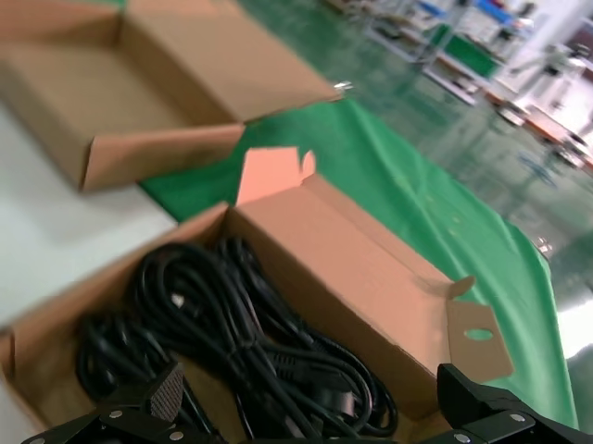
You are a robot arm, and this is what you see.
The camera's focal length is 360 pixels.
- How far from the camera would you say the spot at (497, 178) is? [centimetres] Use a full sentence.
- From the look of it, the spot at (497, 178) is 313.6 cm from the camera.
- Is the spot at (346, 30) in front of the spot at (557, 317), as seen from the camera? (Y/N)
- N.
- Find the distance between the spot at (384, 334) and the camera. [centimetres] Use a full sentence.
- The estimated depth of the spot at (384, 334) from the camera is 29.2 cm.
- Roughly how far is the spot at (346, 30) from the spot at (145, 111) in the actual scene? [centimetres] Use a full sentence.
- The 3D distance between the spot at (346, 30) and the spot at (145, 111) comes to 458.4 cm.
- What's the distance from my viewpoint to the spot at (564, 127)? [centimetres] Use a full sentence.
- From the lens, the spot at (564, 127) is about 451.8 cm away.
- what is distance between the spot at (564, 127) and the spot at (557, 317)
[centimetres] Use a full sentence.
- The distance separating the spot at (564, 127) and the spot at (557, 317) is roughly 513.5 cm.
- Checking: how far is the spot at (145, 111) from my camera right now? [centimetres] Use a full sentence.
- Looking through the camera, the spot at (145, 111) is about 41.8 cm away.
